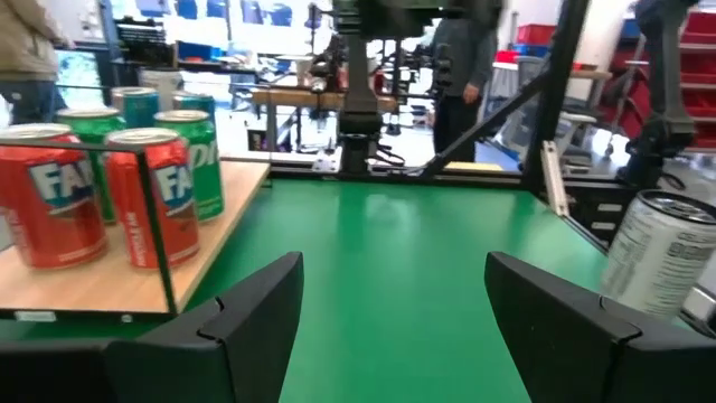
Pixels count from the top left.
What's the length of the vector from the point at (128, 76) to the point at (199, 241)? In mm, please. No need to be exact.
~3683 millimetres

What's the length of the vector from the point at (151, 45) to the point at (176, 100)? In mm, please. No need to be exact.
~3459 millimetres

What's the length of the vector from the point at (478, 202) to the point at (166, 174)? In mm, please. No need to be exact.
~519 millimetres

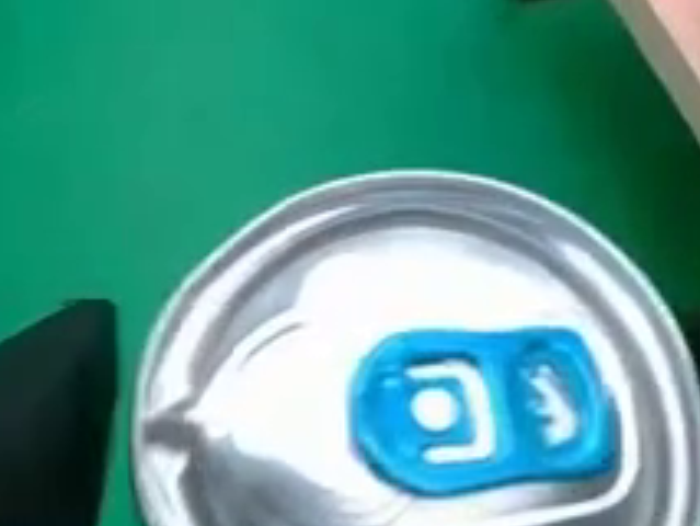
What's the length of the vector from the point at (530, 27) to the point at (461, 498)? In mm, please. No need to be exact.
~221 millimetres

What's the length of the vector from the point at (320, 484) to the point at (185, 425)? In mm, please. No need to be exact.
~13 millimetres

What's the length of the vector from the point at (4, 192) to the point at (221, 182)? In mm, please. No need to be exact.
~52 millimetres

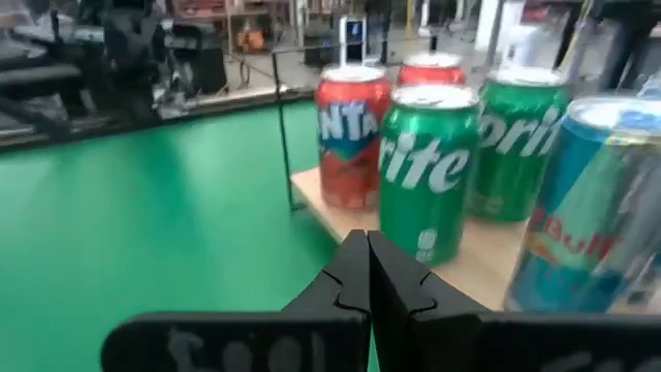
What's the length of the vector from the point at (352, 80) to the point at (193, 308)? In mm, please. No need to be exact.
~227 millimetres

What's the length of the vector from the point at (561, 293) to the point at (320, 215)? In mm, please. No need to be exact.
~200 millimetres

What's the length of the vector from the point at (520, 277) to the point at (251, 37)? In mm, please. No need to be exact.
~4709 millimetres

